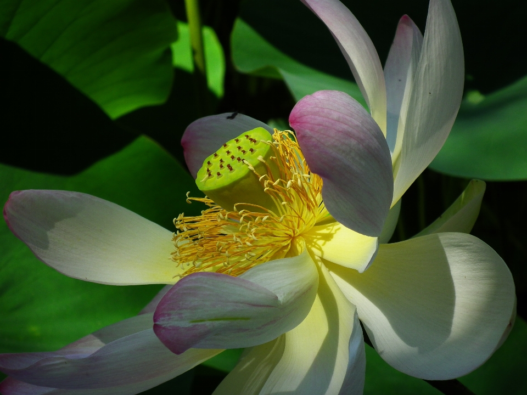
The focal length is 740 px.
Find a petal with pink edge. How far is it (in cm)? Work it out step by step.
Pixel: (432, 303)
Edge pixels: (343, 292), (511, 311)
Apparent size = sqrt((511 - 343)**2 + (311 - 292)**2) = 169 px
True size ~ 7.4 cm
Distance = focal length * true size / apparent size = 740 * 7.4 / 169 = 32.4 cm
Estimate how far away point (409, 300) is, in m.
0.334
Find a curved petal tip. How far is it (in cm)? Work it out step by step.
Pixel: (346, 158)
Edge pixels: (317, 92), (379, 234)
Apparent size = sqrt((379 - 317)**2 + (234 - 92)**2) = 155 px
True size ~ 6.5 cm
Distance = focal length * true size / apparent size = 740 * 6.5 / 155 = 31.0 cm
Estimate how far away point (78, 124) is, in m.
0.475
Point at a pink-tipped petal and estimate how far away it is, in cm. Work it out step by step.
Pixel: (237, 305)
Edge pixels: (153, 328), (317, 283)
Apparent size = sqrt((317 - 153)**2 + (328 - 283)**2) = 170 px
True size ~ 6.9 cm
Distance = focal length * true size / apparent size = 740 * 6.9 / 170 = 30.0 cm
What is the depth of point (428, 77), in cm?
32.6
